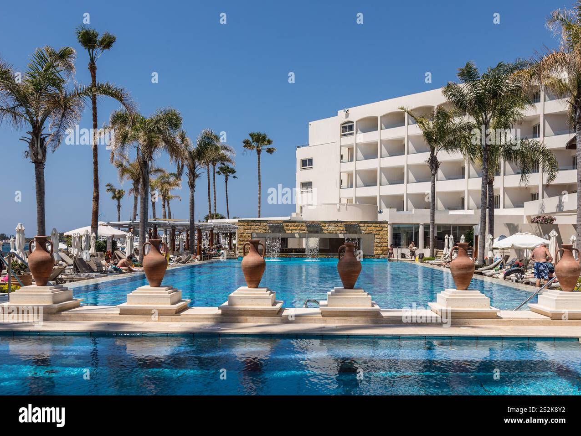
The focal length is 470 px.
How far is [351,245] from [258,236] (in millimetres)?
28274

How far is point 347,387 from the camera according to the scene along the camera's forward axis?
231 inches

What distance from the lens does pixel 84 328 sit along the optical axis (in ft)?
28.6

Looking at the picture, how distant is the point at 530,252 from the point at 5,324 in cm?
2496

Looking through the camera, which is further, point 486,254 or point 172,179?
point 172,179

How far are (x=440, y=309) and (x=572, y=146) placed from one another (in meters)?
18.0

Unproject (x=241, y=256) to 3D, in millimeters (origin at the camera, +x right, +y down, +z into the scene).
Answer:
(-4013, 3176, 37983)

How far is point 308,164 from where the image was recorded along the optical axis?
58.9 m

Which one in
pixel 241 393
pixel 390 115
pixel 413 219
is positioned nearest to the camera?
pixel 241 393

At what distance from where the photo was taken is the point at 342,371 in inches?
255

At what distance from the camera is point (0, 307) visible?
32.3ft

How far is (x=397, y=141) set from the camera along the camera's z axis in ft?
171

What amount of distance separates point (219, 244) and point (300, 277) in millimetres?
38915

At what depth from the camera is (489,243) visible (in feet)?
85.5

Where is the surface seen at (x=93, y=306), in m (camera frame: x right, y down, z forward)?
(-4.50, 2.02, 10.64)

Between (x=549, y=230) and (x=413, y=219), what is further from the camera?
(x=413, y=219)

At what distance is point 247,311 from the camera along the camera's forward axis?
9456 millimetres

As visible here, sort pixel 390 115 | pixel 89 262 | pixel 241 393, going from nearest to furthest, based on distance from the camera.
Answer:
pixel 241 393 → pixel 89 262 → pixel 390 115

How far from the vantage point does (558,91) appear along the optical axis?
56.9 ft

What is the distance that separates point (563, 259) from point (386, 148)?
44.4 meters

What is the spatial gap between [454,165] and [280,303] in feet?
140

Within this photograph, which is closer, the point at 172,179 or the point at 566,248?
the point at 566,248

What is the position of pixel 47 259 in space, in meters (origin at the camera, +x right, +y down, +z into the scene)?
(-5.03, 0.85, 9.67)
